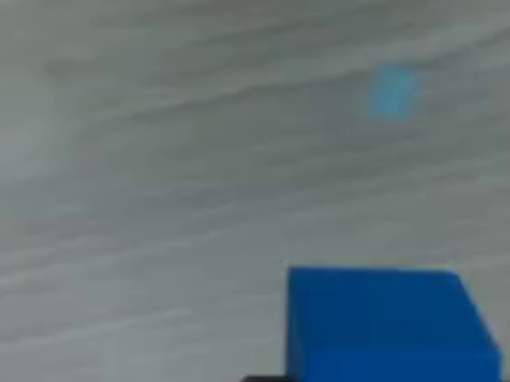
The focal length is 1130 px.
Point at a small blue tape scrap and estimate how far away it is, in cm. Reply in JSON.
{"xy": [394, 97], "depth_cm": 29.5}
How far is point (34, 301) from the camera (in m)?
0.316
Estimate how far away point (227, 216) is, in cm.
30.7
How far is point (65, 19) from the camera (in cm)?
29.2
